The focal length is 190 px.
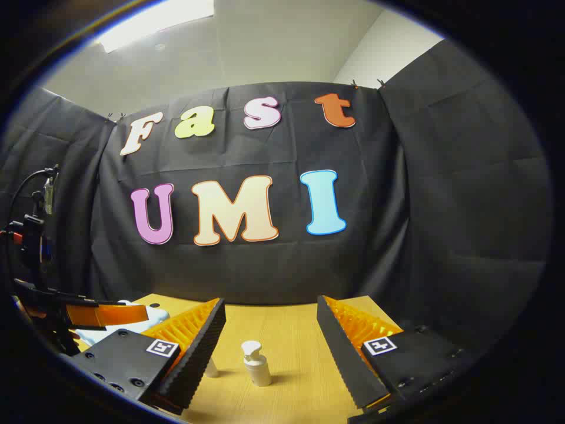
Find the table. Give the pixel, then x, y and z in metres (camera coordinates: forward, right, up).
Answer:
(291, 330), at (0.558, 0.037, -0.484)

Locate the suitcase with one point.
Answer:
(90,335)

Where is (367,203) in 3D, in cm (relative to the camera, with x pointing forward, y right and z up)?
(80.8, 39.1, 4.6)

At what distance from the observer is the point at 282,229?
805 mm

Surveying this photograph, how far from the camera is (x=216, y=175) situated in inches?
34.28

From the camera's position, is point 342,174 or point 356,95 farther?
point 356,95

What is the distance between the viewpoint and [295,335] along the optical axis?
0.521 metres

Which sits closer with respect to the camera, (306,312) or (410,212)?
(306,312)

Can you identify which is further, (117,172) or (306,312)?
(117,172)

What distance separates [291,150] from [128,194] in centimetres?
97.4

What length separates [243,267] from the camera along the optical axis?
783 mm

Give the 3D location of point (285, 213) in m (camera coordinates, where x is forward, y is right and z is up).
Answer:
(0.821, 0.014, -0.007)

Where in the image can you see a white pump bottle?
[257,365]

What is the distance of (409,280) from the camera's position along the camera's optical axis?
0.753m

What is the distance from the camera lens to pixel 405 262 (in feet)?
2.528

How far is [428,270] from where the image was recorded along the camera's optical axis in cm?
66.0

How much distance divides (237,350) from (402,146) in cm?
130.8

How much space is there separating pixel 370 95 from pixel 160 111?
5.054ft

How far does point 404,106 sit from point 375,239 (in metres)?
0.918

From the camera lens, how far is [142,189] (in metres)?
0.827
